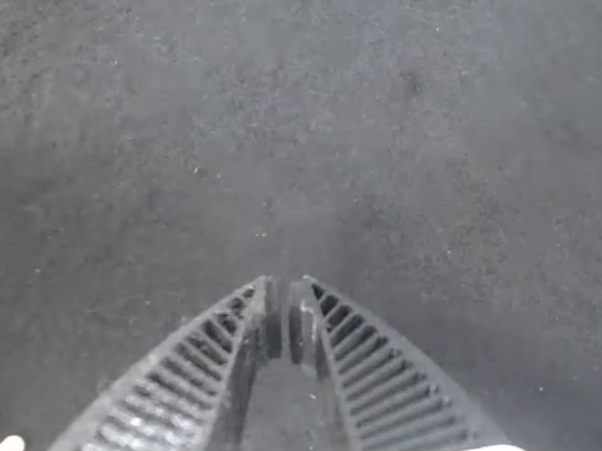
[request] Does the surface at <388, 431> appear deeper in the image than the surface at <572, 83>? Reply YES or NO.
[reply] NO.
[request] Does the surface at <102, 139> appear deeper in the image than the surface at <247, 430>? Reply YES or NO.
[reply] YES.
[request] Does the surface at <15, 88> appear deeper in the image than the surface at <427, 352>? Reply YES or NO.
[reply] YES.
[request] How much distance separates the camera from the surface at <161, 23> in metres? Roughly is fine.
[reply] 0.19 meters.
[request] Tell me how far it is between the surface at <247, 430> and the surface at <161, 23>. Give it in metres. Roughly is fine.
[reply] 0.13 meters.
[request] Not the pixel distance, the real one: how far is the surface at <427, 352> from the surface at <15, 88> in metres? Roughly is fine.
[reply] 0.15 meters.
